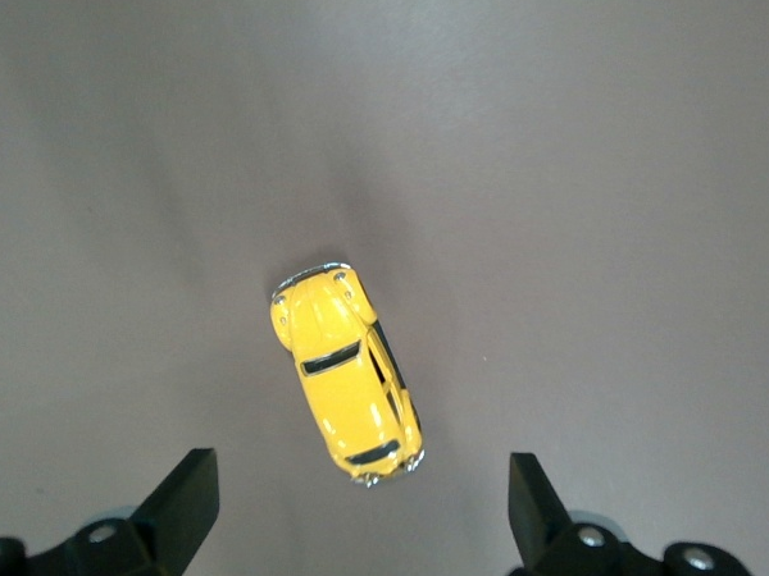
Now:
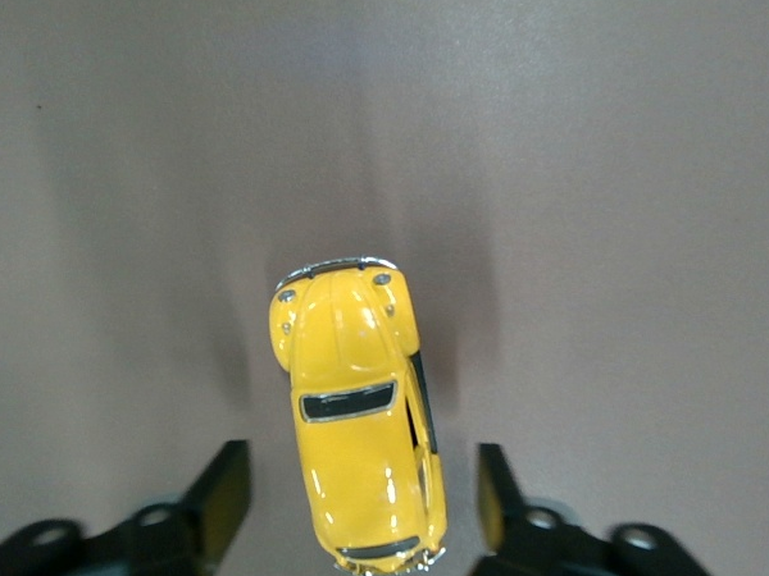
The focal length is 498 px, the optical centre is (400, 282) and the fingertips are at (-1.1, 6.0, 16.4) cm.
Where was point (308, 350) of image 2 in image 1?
[300, 332]
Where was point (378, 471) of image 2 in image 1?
[360, 400]
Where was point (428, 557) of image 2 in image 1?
[414, 460]
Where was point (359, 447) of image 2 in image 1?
[343, 386]
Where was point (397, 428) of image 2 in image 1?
[366, 369]
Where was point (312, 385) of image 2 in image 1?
[307, 354]
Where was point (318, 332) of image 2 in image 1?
[304, 319]
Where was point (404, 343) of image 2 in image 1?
[362, 315]
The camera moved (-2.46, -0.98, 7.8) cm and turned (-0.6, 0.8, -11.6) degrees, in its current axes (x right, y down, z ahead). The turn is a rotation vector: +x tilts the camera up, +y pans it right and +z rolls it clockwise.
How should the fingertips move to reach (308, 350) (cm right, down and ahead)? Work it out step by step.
Same point in image 1: (300, 332)
Lens distortion: small
Corrected for the turn = (300, 332) rotated by (0.6, -0.8, 11.6) degrees = (285, 305)
Parallax in y = 305 - 350 = -45 px
Pixels from centre = 305 - 282 = 23 px
Depth = (focal length × move down - pixels from centre × move ahead) / parallax = (498 × (-0.98) - 23 × 7.8) / (-45) = (-488.04 - 179.4) / (-45) = -667.44 / (-45) = 14.8 cm
Right of the camera = (x - centre x) × depth / focal length = (308 - 400) × 14.8 / 498 = -2.7 cm
Down from the camera = (y - centre y) × depth / focal length = (350 - 282) × 14.8 / 498 = 2.0 cm
From the fingertips = (right, down, depth) - fingertips = (-2.7, 2.0, 14.8) - (-1.1, 6.0, 16.4) = (-1.6, -4.0, -1.6) cm
Between the fingers? no
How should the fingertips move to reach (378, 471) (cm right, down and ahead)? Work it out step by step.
Same point in image 1: (360, 400)
Lens distortion: small
Corrected for the turn = (360, 400) rotated by (0.6, -0.8, 11.6) degrees = (331, 384)
Parallax in y = 384 - 471 = -87 px
Pixels from centre = 384 - 282 = 102 px
Depth = (focal length × move down - pixels from centre × move ahead) / parallax = (498 × (-0.98) - 102 × 7.8) / (-87) = (-488.04 - 795.6) / (-87) = -1283.64 / (-87) = 14.8 cm
Right of the camera = (x - centre x) × depth / focal length = (378 - 400) × 14.8 / 498 = -0.7 cm
Down from the camera = (y - centre y) × depth / focal length = (471 - 282) × 14.8 / 498 = 5.6 cm
From the fingertips = (right, down, depth) - fingertips = (-0.7, 5.6, 14.8) - (-1.1, 6.0, 16.4) = (0.4, -0.4, -1.6) cm
Between the fingers? yes
